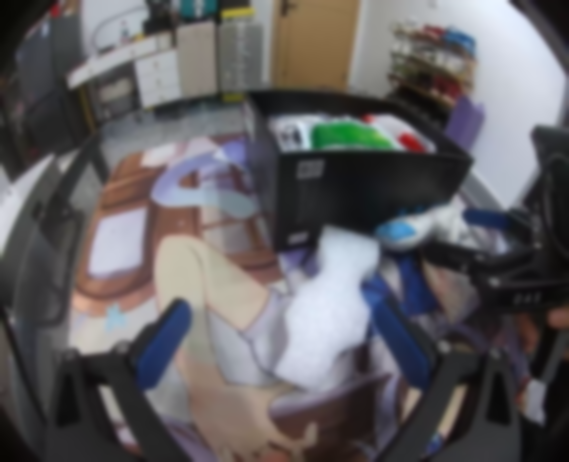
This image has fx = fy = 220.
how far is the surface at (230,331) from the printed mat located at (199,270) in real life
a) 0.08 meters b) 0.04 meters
b
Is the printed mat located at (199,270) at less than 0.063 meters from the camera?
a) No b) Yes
a
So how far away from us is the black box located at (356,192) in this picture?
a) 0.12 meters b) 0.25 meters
a
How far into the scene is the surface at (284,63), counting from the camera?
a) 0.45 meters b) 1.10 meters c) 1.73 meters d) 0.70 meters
c
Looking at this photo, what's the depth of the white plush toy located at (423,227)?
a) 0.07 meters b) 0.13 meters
b
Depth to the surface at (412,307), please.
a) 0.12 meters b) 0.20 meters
a
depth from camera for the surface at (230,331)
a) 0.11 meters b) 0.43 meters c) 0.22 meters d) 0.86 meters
a
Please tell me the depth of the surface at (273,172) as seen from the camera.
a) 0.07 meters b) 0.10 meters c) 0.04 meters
b
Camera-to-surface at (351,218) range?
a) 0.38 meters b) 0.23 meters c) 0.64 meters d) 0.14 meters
d
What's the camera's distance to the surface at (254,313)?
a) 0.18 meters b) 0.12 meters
b
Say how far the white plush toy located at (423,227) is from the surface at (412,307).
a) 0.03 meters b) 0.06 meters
b
